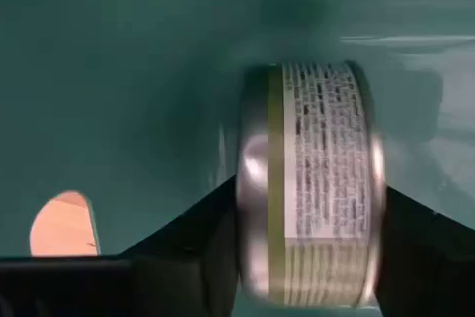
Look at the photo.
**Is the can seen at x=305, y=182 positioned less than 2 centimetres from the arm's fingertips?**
No

